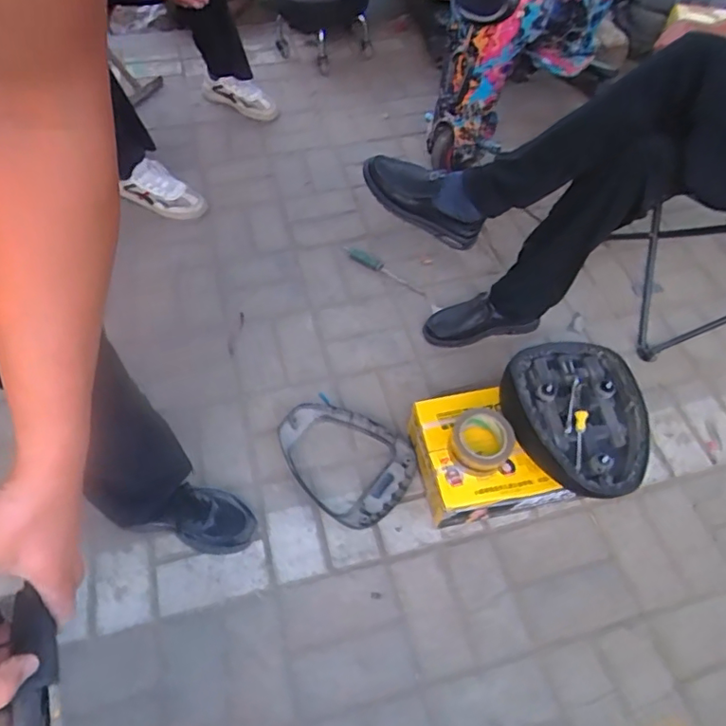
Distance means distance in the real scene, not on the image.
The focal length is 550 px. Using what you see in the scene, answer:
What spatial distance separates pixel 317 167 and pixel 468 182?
644mm

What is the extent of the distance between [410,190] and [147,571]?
0.831m

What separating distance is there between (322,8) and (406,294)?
3.905ft

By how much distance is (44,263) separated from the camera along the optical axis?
32.5 centimetres

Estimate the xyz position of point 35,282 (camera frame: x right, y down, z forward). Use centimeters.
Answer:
(-19.6, -4.8, 32.7)

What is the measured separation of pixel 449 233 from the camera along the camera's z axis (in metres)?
1.090

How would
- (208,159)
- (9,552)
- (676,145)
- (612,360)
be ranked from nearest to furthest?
(9,552)
(676,145)
(612,360)
(208,159)

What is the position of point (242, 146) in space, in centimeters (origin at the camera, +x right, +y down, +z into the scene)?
(-34.8, -62.4, 157.1)

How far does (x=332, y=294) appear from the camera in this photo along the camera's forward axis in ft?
4.176

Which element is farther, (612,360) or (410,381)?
(410,381)

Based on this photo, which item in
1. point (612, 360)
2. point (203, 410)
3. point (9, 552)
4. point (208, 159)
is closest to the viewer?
point (9, 552)

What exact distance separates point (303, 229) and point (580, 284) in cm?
70.7

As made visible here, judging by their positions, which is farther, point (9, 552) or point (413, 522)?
point (413, 522)

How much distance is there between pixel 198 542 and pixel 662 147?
98.6 cm

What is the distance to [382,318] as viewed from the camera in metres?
1.244

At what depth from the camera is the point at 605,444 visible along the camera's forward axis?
2.838ft

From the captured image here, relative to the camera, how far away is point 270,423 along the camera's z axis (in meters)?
1.078

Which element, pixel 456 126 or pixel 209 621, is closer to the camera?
pixel 209 621

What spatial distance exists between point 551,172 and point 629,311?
0.433 meters

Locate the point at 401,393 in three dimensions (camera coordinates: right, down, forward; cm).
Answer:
(7.9, 6.3, 111.8)

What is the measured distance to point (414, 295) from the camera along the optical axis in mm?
1287

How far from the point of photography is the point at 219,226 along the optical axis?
4.515 feet

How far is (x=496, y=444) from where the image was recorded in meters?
0.937
